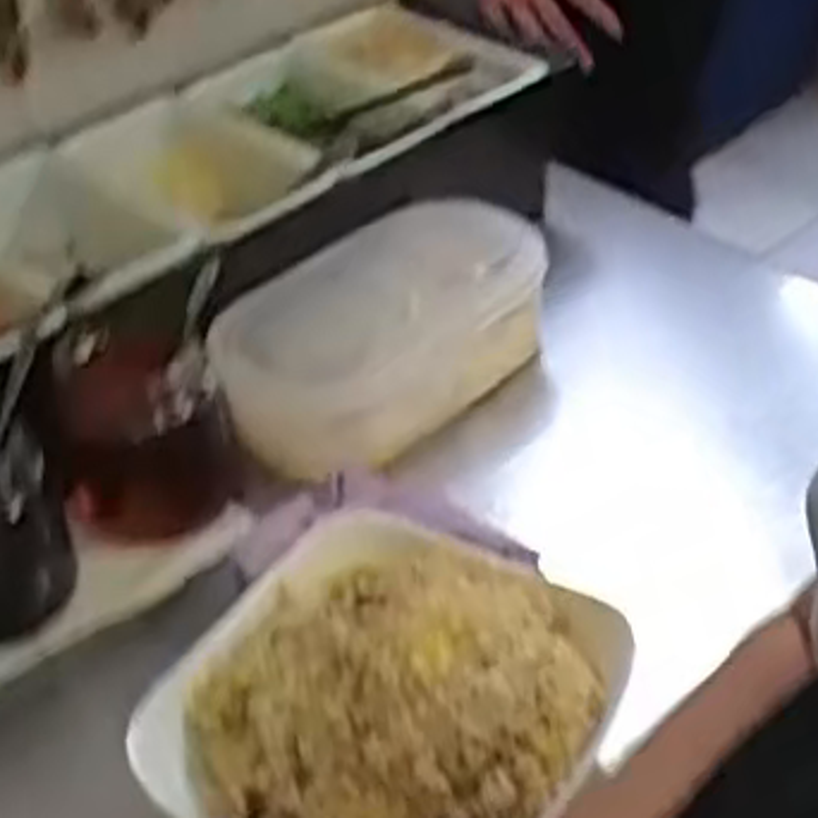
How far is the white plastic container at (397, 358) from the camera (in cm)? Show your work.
Edge pixels: (232, 424), (544, 241)
Actual size ≈ 16.7 cm
Size in pixels = √((544 − 232)² + (424 − 241)²) = 362 px
Focal length ≈ 1470 px
Depth = focal length × actual size ÷ size in pixels = 1470 × 16.7 ÷ 362 = 67.8 cm
